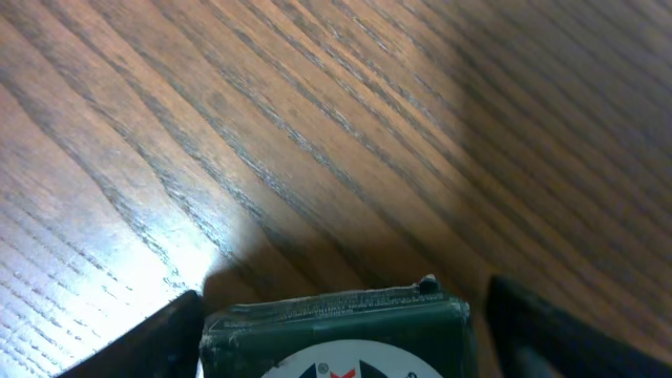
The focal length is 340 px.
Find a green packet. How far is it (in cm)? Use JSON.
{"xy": [391, 332], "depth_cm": 7.3}
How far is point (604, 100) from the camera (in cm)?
10.2
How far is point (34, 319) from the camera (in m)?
0.10
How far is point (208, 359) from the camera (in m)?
0.07
